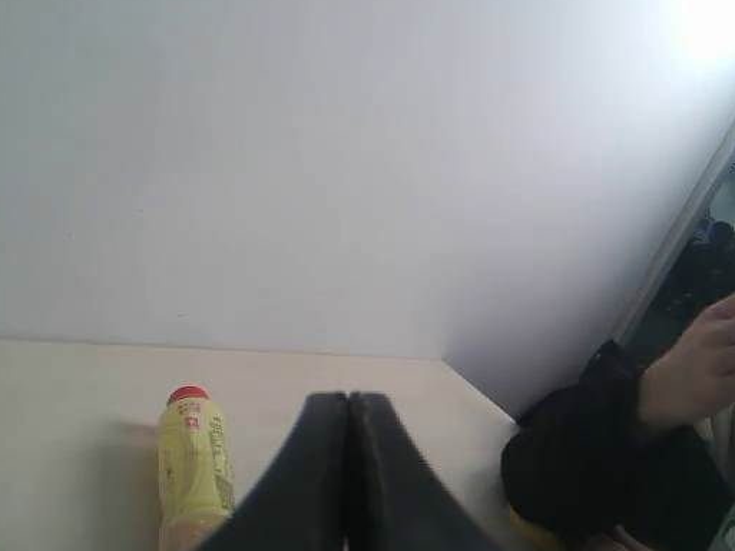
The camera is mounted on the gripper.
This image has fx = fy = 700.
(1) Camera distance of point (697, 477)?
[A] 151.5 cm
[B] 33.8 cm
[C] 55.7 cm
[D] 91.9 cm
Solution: [D]
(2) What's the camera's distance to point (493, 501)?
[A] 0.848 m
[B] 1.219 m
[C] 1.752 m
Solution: [A]
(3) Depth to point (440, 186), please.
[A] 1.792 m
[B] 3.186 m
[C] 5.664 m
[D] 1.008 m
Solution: [D]
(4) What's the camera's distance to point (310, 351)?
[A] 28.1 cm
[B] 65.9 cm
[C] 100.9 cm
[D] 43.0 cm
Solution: [C]
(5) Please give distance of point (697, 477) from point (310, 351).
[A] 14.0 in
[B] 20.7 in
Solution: [B]
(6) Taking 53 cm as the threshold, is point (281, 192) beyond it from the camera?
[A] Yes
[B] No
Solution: [A]
